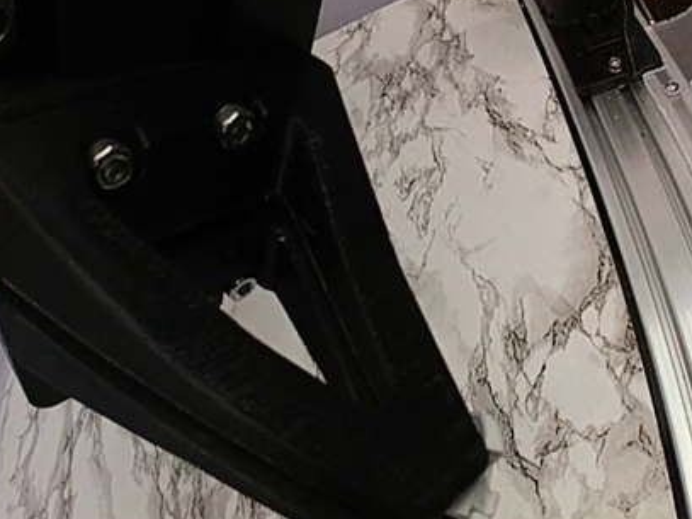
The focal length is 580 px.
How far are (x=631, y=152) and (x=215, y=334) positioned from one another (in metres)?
0.345

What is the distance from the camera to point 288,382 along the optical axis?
0.067m

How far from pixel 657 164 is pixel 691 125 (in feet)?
0.129

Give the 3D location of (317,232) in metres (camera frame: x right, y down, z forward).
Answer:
(-0.005, -0.004, 0.092)

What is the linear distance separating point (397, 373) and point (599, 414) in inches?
9.46

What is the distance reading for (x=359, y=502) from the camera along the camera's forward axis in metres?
0.064

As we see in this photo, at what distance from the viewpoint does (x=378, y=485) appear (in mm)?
63

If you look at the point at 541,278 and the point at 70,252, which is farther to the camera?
the point at 541,278

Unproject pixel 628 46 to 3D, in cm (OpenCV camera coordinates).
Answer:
(20.6, -16.0, 37.0)

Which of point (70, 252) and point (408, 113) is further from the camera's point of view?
point (408, 113)

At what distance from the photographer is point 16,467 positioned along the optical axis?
544 mm

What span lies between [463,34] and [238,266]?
1.502 feet

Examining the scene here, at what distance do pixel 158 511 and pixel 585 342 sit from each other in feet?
1.087

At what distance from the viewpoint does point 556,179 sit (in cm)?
35.9

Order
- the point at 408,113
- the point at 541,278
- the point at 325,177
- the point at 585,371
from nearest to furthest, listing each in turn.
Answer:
the point at 325,177 → the point at 585,371 → the point at 541,278 → the point at 408,113

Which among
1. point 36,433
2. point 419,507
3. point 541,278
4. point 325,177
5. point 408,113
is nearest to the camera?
point 419,507

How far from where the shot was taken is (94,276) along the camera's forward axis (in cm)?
6.6

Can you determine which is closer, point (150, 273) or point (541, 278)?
point (150, 273)

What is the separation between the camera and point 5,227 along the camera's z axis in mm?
69

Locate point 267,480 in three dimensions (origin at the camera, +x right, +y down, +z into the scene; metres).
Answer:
(-0.010, 0.028, 0.069)

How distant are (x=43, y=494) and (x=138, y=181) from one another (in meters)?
0.553

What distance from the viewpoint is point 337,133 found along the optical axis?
0.094 metres

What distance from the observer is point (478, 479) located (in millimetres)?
68
